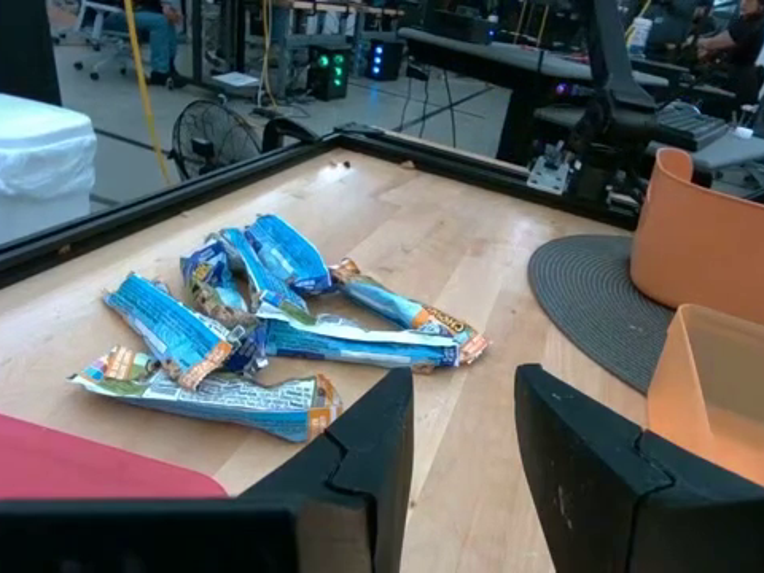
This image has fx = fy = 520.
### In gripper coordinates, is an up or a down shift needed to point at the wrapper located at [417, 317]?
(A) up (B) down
B

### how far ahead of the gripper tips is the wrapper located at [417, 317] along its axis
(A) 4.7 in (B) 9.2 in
B

